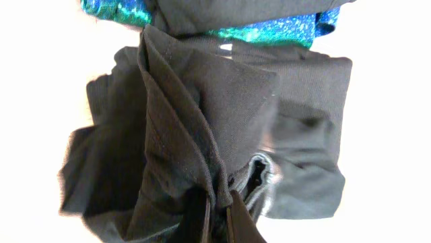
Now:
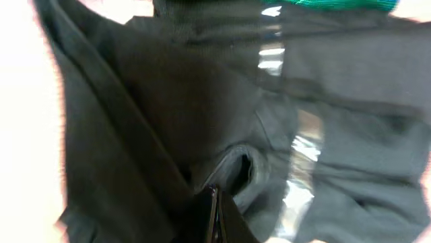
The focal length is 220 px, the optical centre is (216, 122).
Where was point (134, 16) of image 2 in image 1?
[126, 47]
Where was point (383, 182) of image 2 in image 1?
[305, 165]
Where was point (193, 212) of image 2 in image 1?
on the gripper
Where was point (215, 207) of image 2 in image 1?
on the gripper
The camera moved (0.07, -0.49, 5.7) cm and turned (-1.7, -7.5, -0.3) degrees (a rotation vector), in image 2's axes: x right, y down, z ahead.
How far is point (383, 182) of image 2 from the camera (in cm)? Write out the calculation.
In image 1: (305, 165)
Lens distortion: small
Corrected for the turn = (305, 165) rotated by (1.7, 7.5, 0.3) degrees = (340, 161)
Shift in x = 340 − 383 = -43 px
Pixels from centre = 340 − 216 = 124 px
Depth = (focal length × move right − pixels from centre × move ahead) ÷ shift = (220 × 0.07 − 124 × 5.7) ÷ (-43) = (15.4 − 706.8) ÷ (-43) = -691.4 ÷ (-43) = 16.1 cm
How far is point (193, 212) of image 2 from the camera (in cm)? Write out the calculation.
In image 1: it moves with the camera, so can't triangulate
Depth by eye ≈ 7.1 cm
